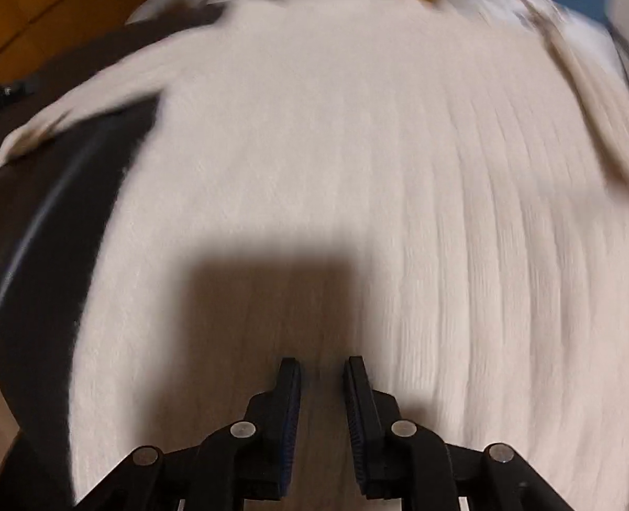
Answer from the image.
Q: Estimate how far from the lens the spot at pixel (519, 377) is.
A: 5.3 inches
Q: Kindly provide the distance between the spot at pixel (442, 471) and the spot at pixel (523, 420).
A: 4.1 inches
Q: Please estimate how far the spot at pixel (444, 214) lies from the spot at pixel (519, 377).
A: 3.9 inches
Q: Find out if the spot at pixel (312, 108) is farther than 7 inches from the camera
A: Yes
